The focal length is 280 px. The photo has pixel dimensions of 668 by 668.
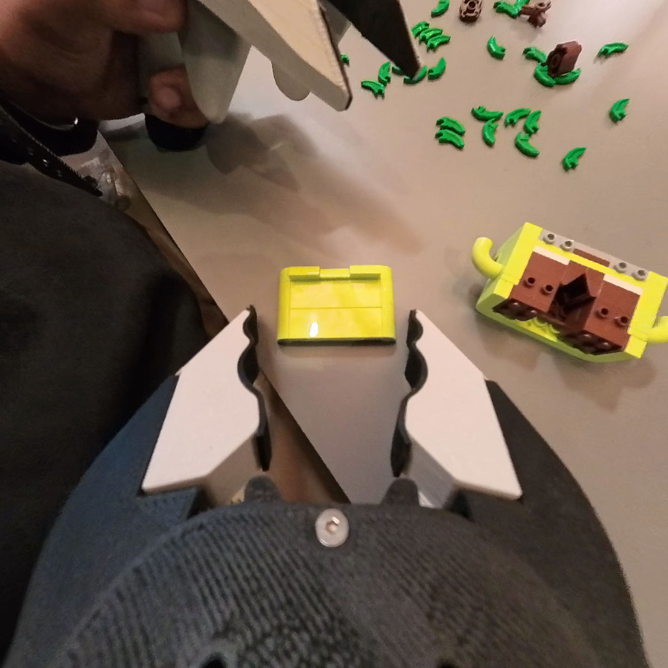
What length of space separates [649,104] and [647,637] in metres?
0.291

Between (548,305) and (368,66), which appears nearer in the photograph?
(548,305)

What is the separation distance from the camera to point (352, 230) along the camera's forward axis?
0.168 m

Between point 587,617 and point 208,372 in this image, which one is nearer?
point 587,617

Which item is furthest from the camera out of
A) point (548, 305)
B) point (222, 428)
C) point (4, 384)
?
point (548, 305)

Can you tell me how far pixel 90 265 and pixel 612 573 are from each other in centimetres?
19.5

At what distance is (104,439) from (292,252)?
0.126 meters

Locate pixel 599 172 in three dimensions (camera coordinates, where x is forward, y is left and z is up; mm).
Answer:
(171, -162, 98)

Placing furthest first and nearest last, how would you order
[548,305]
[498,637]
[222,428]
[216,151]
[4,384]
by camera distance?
[216,151]
[548,305]
[4,384]
[222,428]
[498,637]

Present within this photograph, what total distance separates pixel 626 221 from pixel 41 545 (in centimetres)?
30.7

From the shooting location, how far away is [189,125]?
0.164 metres

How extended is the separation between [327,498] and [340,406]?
0.045 metres

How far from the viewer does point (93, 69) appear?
13.6 cm

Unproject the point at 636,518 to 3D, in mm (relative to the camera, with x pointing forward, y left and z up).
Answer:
(126, -136, -83)

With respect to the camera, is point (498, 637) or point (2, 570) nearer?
point (498, 637)

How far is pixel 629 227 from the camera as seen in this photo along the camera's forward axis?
16.1 centimetres

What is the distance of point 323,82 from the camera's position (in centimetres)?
8.9

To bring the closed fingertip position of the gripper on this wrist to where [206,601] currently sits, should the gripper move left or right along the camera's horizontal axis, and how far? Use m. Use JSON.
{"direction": "left", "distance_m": 0.019}

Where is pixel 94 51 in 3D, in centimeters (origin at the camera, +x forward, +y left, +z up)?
(12.8, 11.0, 12.9)

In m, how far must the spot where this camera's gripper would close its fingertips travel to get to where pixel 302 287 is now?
0.021

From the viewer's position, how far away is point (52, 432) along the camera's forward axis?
10.2 centimetres

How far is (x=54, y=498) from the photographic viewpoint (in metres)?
0.097

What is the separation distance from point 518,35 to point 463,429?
0.947 feet

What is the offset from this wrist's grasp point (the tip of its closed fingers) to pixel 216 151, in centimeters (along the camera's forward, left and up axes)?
(3.4, 7.8, 10.7)

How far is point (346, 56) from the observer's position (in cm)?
19.8

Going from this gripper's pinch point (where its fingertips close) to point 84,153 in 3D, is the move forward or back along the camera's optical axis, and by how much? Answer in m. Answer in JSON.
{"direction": "forward", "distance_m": 0.042}

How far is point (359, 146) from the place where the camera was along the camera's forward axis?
7.22 inches
